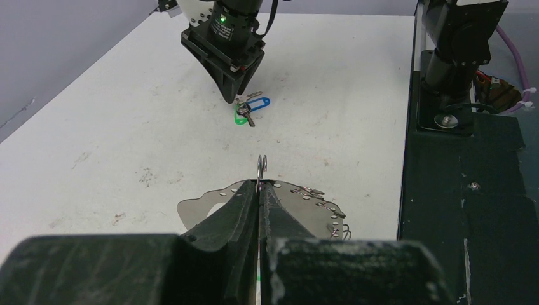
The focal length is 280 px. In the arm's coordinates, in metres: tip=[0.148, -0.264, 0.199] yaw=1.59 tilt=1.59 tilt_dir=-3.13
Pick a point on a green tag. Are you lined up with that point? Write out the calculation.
Green tag: pixel (240, 120)
Where the gripper would land if lowered straight down: (286, 285)
Offset right in the picture ≈ -0.068 m
Offset up in the picture ≈ 0.258 m
Picture right, in the arm's axes = (cos(yaw), sin(yaw)) = (cos(1.59), sin(1.59)) = (-0.019, 1.000)
Picture up, in the arm's axes = (-sin(yaw), cos(yaw)) = (-1.000, -0.019)
Move = offset right · picture right + offset up · picture up = -0.068 · (-0.019, 1.000) + 0.258 · (-1.000, -0.019) = (-0.257, -0.073) m
New position = tip + move = (0.148, -0.264) + (-0.257, -0.073) = (-0.109, -0.337) m
Distance to move = √((-0.257)² + (-0.073)²) = 0.267 m
Lined up (within 0.02 m)? 0.267 ≥ 0.02, so no
